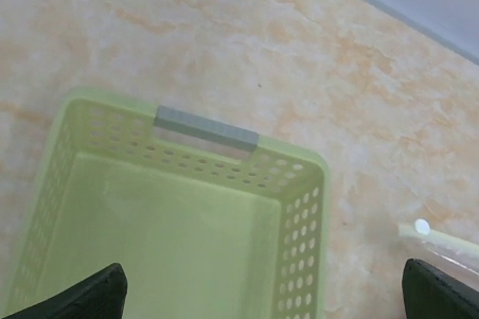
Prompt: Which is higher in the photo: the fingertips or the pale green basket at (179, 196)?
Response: the pale green basket at (179, 196)

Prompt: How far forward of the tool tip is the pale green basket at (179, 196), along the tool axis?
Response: 19.2 centimetres

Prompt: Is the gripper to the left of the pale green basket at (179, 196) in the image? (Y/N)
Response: N

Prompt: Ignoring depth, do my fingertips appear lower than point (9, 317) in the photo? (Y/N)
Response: N

